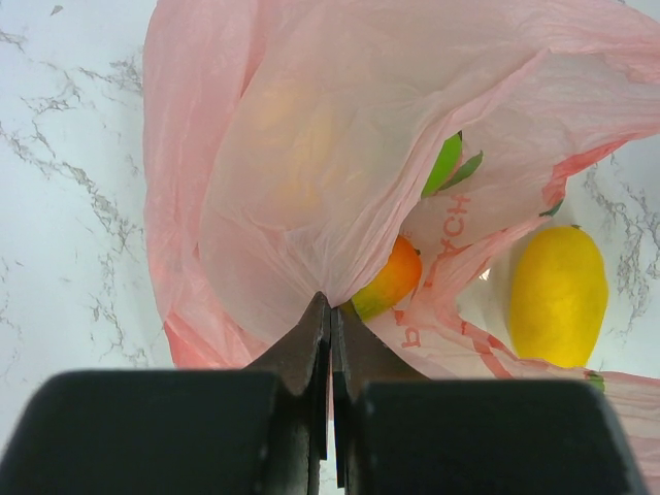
Input: If this photo were rotated 180 degrees, would the yellow lemon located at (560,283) end up right of centre?
Output: no
Input: If this photo were placed immediately to the right of another photo, would the yellow lemon be closer to the join than to this photo's outer edge?
Output: no
